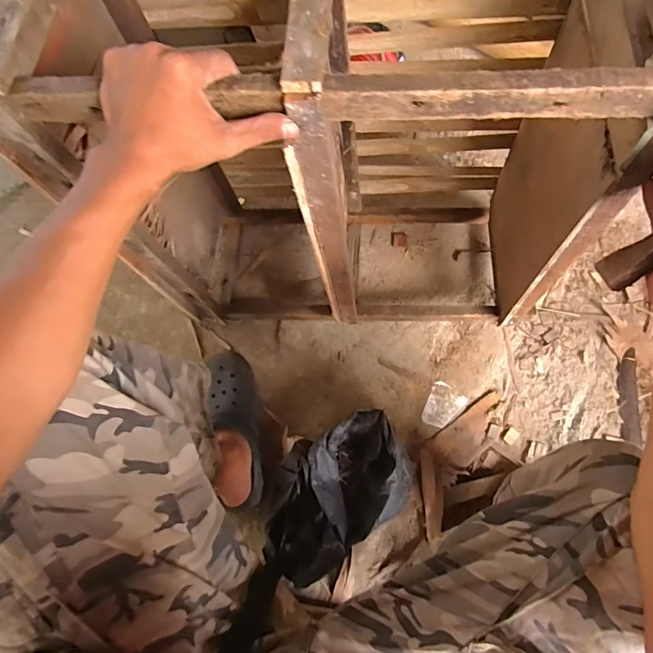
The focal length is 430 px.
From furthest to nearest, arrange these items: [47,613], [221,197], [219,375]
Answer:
1. [221,197]
2. [219,375]
3. [47,613]

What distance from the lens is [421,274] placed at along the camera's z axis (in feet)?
2.911

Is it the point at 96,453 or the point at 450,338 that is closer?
the point at 96,453

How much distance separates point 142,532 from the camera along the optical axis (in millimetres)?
390

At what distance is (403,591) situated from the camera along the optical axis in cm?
39.7

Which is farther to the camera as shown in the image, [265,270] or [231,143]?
[265,270]

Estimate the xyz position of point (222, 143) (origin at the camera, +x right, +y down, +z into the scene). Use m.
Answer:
(-0.079, -0.143, 0.339)

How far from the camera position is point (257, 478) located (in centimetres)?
74.2

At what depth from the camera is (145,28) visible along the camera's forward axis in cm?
56.5

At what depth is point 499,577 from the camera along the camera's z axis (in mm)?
344

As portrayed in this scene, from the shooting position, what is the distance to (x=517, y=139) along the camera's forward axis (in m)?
0.661

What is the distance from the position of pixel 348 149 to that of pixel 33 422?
1.961 ft

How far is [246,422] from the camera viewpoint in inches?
30.17

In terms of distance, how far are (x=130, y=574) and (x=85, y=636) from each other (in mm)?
44

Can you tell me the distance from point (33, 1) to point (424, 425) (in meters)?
0.760

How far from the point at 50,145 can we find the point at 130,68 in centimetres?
14.9

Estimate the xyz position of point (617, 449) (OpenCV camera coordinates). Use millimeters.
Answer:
(250, 105, 344)

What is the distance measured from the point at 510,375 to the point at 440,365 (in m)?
0.140

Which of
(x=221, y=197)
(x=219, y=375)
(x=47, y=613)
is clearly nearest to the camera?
(x=47, y=613)

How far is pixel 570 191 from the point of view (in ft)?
1.506

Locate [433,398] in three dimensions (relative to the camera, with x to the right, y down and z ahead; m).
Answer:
(0.209, 0.137, 0.802)

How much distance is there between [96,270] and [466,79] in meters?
0.313

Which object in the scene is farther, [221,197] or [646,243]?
[221,197]
